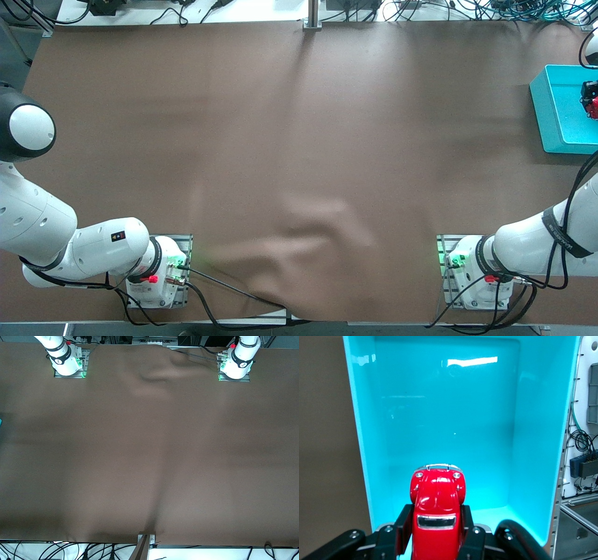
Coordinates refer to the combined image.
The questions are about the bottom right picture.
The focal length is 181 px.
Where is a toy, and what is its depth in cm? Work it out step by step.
Position in the image: (438, 499)
Endpoints: (413, 512), (460, 512)
Size in the image = 460 − 413 = 47 px
True size ≈ 3.4 cm
Depth = focal length × true size / size in the image = 181 × 3.4 / 47 = 13.1 cm
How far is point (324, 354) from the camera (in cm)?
23.4
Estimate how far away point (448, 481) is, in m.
0.140
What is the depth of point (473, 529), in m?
0.116
